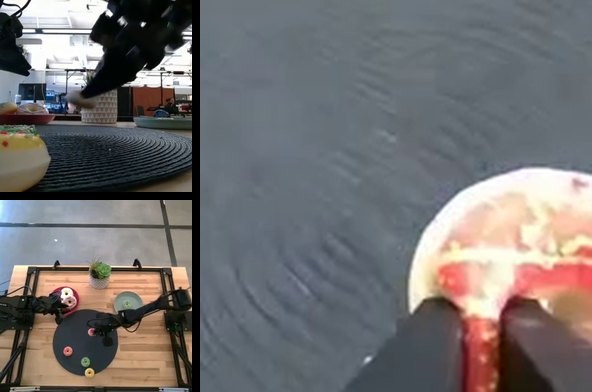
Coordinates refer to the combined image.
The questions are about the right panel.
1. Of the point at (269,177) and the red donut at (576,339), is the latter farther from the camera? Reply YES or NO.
NO
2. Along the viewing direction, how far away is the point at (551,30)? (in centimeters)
About 20.4 cm
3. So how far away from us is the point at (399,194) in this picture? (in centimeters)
About 18.4 cm
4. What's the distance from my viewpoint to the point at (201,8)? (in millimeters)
About 218 mm
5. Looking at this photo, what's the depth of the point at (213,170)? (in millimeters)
About 192 mm
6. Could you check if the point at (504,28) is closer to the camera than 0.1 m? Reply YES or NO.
NO
